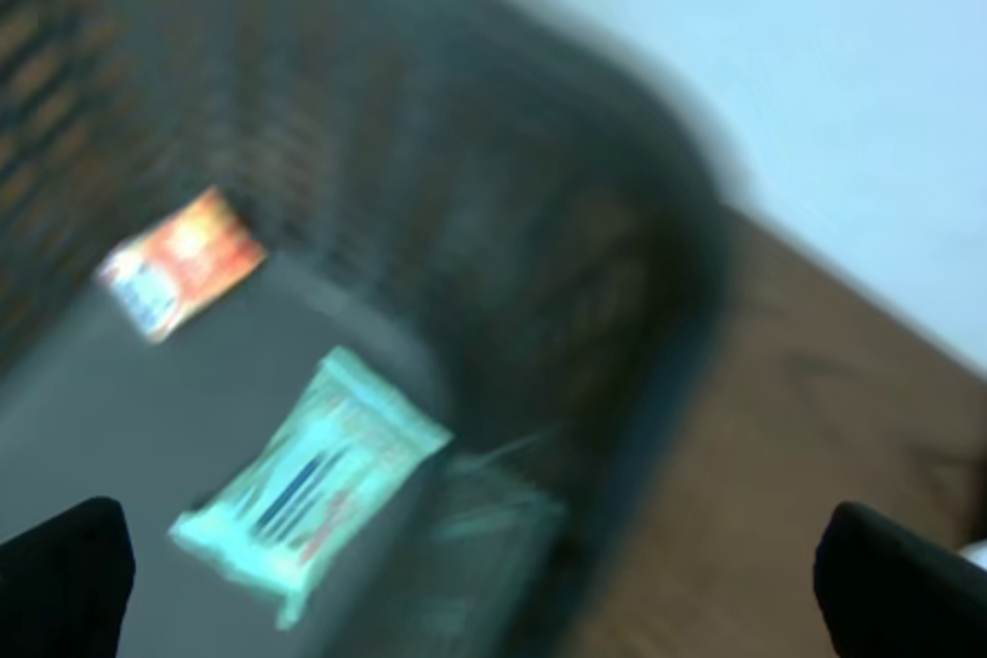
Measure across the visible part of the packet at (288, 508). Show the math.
Real size ≈ 13.9 cm
Edge pixels: (229, 579), (391, 387)
Size in pixels = sqrt((391 - 229)^2 + (579 - 387)^2) = 251 px
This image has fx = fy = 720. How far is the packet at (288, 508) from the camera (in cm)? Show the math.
Depth = focal length * real size / size in pixels = 720 * 13.9 / 251 = 39.9 cm
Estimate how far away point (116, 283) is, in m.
0.434
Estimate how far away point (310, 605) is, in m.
0.397
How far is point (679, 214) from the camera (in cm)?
24.6
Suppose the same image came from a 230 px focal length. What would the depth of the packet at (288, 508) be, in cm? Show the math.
Depth = focal length * real size / size in pixels = 230 * 13.9 / 251 = 12.7 cm
